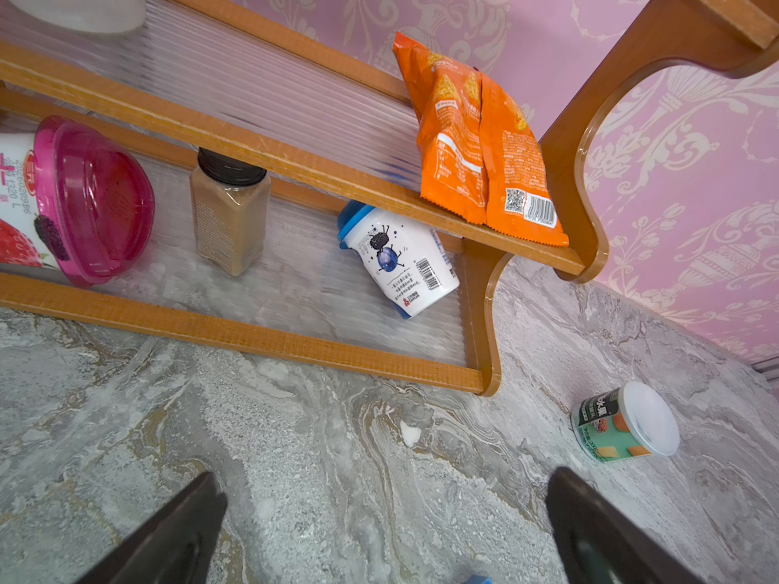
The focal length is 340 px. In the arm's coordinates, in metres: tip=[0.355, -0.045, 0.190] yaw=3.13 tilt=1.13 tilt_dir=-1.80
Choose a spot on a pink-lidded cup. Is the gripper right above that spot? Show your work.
Pink-lidded cup: pixel (45, 198)
Going straight down, the gripper lands at: (274, 521)
Gap right in the image ≈ -0.167 m
Gap up in the image ≈ 0.138 m
Image right, in the arm's axes = (cos(yaw), sin(yaw)) = (cos(3.13), sin(3.13)) = (-1.000, 0.012)
Image up, in the arm's axes = (-sin(yaw), cos(yaw)) = (-0.012, -1.000)
Move = gap right * image right + gap up * image up = -0.167 * (-1.000, 0.012) + 0.138 * (-0.012, -1.000) = (0.165, -0.140) m
New position = tip + move = (0.355, -0.045) + (0.165, -0.140) = (0.520, -0.185) m
Length of the move = sqrt(0.165^2 + (-0.140)^2) = 0.216 m
Lined up (within 0.02 m)? 0.216 >= 0.02, so no
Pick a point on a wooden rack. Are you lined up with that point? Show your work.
Wooden rack: pixel (747, 40)
Going straight down, the gripper lands at: (274, 521)
Gap right in the image ≈ 0.150 m
Gap up in the image ≈ 0.183 m
Image right, in the arm's axes = (cos(yaw), sin(yaw)) = (cos(3.13), sin(3.13)) = (-1.000, 0.012)
Image up, in the arm's axes = (-sin(yaw), cos(yaw)) = (-0.012, -1.000)
Move = gap right * image right + gap up * image up = 0.150 * (-1.000, 0.012) + 0.183 * (-0.012, -1.000) = (-0.152, -0.181) m
New position = tip + move = (0.355, -0.045) + (-0.152, -0.181) = (0.203, -0.226) m
Length of the move = sqrt((-0.152)^2 + (-0.181)^2) = 0.236 m
Lined up (within 0.02 m)? 0.236 >= 0.02, so no
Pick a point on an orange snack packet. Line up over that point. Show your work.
Orange snack packet: pixel (445, 88)
Going straight down, the gripper lands at: (274, 521)
Gap right in the image ≈ 0.034 m
Gap up in the image ≈ 0.210 m
Image right, in the arm's axes = (cos(yaw), sin(yaw)) = (cos(3.13), sin(3.13)) = (-1.000, 0.012)
Image up, in the arm's axes = (-sin(yaw), cos(yaw)) = (-0.012, -1.000)
Move = gap right * image right + gap up * image up = 0.034 * (-1.000, 0.012) + 0.210 * (-0.012, -1.000) = (-0.037, -0.210) m
New position = tip + move = (0.355, -0.045) + (-0.037, -0.210) = (0.318, -0.255) m
Length of the move = sqrt((-0.037)^2 + (-0.210)^2) = 0.213 m
Already lined up (within 0.02 m)? 0.213 >= 0.02, so no
